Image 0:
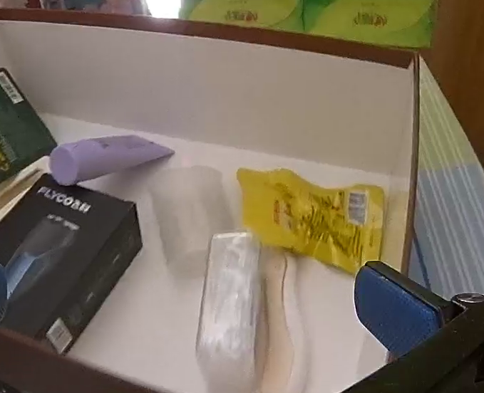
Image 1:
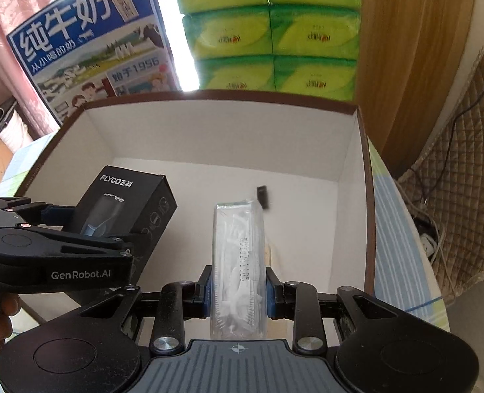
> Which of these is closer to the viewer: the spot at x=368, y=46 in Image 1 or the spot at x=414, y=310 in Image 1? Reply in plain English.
The closer one is the spot at x=414, y=310 in Image 1.
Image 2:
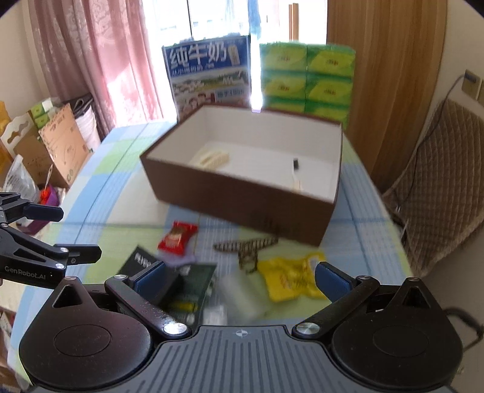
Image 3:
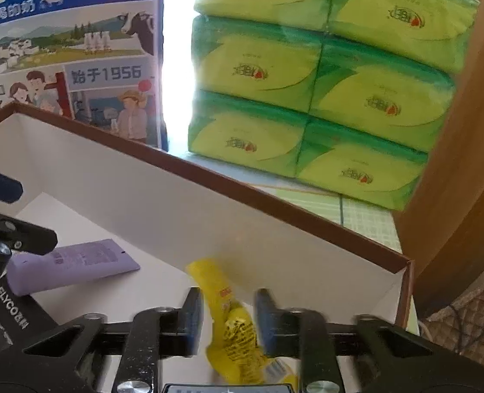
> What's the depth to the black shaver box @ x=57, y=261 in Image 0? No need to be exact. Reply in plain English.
Maybe 13 in.
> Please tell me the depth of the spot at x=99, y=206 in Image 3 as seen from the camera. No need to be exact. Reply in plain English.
About 10 in.
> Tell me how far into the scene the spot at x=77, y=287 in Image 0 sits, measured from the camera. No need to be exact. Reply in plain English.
Somewhere near 12 in.
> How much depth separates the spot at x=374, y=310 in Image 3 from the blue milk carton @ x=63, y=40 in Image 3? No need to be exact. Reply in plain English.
Depth difference is 4 in.
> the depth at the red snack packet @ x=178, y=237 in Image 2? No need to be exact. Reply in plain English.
Roughly 15 in from the viewpoint.
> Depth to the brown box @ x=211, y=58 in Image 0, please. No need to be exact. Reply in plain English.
Somewhere near 15 in.
